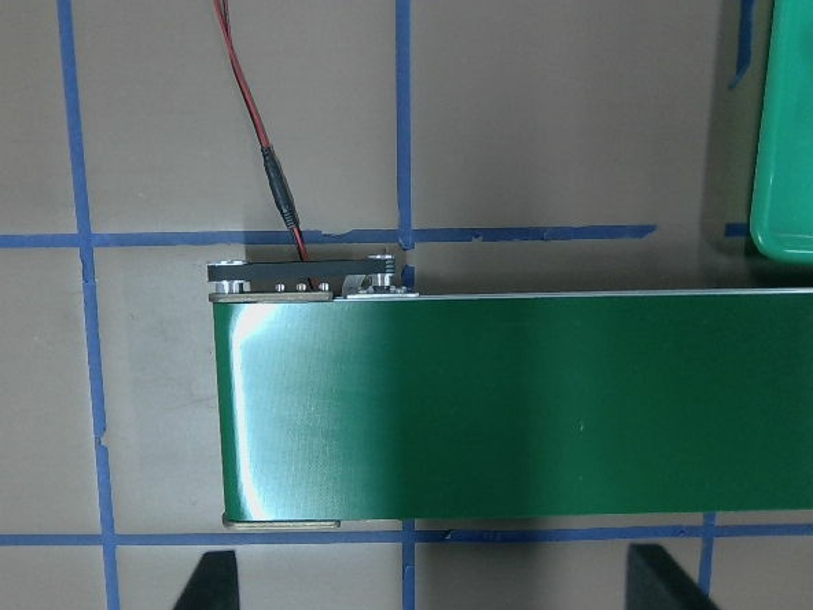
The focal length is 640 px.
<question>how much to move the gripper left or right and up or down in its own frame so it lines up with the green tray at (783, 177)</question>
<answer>right by 0.285 m, up by 0.137 m</answer>
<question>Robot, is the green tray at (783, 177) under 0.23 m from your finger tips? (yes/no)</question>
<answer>no</answer>
